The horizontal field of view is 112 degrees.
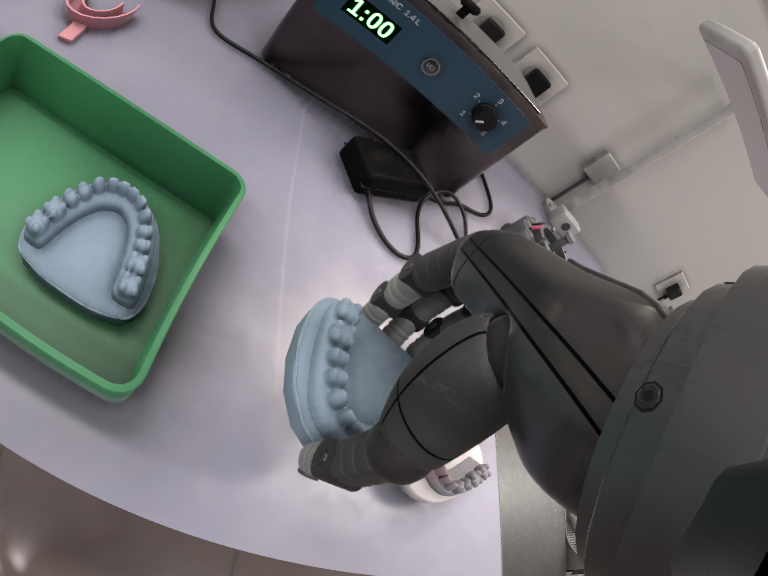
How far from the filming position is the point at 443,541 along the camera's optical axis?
8.54 inches

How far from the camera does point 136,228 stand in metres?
0.153

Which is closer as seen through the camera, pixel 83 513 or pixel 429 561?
pixel 429 561

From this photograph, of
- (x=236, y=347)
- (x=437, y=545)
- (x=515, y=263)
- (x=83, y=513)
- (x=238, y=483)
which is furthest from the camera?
(x=83, y=513)

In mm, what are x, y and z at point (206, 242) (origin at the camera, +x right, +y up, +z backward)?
(-82, 21, -167)

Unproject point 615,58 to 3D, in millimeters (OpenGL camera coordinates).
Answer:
(368, 365, -474)

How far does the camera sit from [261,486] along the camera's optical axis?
16.5cm

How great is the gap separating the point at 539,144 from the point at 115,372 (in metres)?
0.690

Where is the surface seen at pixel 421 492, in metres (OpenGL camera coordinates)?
(0.021, -0.116, -0.201)

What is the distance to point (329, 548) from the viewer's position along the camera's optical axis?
170mm

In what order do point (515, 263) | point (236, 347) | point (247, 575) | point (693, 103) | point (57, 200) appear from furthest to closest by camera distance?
1. point (247, 575)
2. point (693, 103)
3. point (236, 347)
4. point (57, 200)
5. point (515, 263)

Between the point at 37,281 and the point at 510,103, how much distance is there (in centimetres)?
35.9

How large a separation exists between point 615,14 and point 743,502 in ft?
2.213

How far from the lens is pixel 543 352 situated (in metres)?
0.062

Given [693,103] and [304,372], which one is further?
[693,103]

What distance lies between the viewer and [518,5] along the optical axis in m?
0.451

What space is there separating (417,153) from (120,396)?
32.6 centimetres

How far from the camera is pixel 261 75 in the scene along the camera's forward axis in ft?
0.982

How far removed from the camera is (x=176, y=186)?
19.1 cm

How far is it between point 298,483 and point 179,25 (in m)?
0.363

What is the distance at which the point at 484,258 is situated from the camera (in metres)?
0.098

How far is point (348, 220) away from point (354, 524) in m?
0.208
